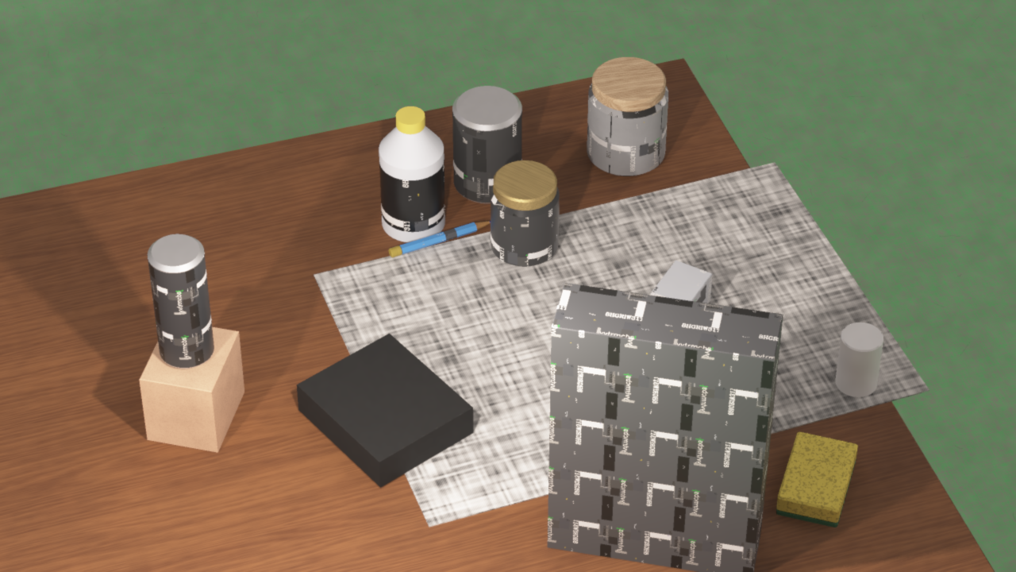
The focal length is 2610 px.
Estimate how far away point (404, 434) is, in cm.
252.0
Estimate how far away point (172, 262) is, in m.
2.431
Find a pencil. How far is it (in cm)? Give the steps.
Position in the image: (436, 238)
Opposite edges: (389, 253), (489, 221)
Size in pixels = √((489 − 389)² + (253 − 221)²) = 105 px
Actual size ≈ 11.7 cm
Depth = focal length × actual size / size in pixels = 2610 × 11.7 / 105 = 290.8 cm
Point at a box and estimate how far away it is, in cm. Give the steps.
Position in the image: (385, 409)
Opposite edges: (344, 452), (426, 365)
Size in pixels = √((426 − 344)² + (452 − 365)²) = 120 px
Actual size ≈ 12.3 cm
Depth = focal length × actual size / size in pixels = 2610 × 12.3 / 120 = 267.5 cm
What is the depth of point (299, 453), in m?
2.555
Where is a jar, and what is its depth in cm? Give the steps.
Position in the image: (525, 214)
Opposite edges: (525, 160), (525, 266)
Size in pixels = 266 − 160 = 106 px
Actual size ≈ 11.1 cm
Depth = focal length × actual size / size in pixels = 2610 × 11.1 / 106 = 273.3 cm
